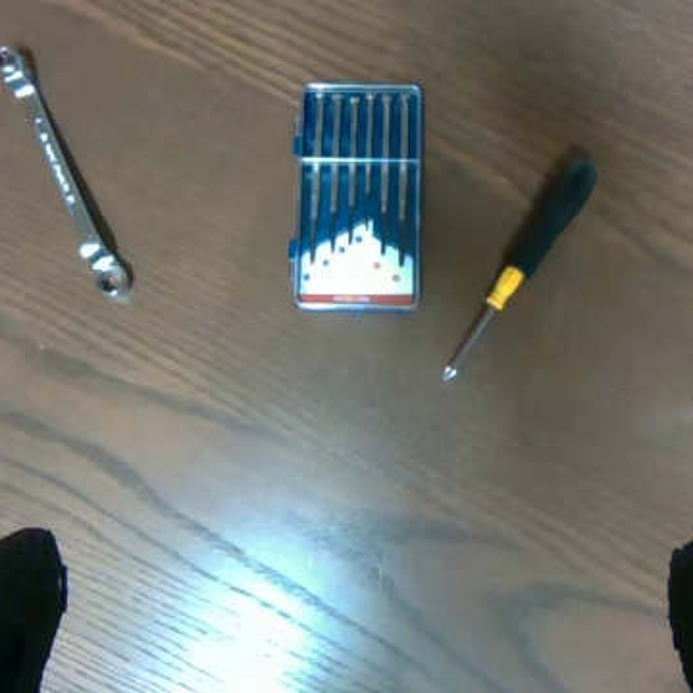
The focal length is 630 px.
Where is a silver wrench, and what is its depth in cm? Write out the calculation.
Position in the image: (114, 282)
Endpoints: (2, 49), (121, 299)
Apparent size = sqrt((121 - 2)**2 + (299 - 49)**2) = 277 px
True size ~ 17.2 cm
Distance = focal length * true size / apparent size = 630 * 17.2 / 277 = 39.1 cm
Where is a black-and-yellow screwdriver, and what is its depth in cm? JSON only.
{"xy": [566, 195], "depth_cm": 36.6}
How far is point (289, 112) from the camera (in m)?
0.38
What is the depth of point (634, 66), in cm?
37.7
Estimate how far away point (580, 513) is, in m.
0.35
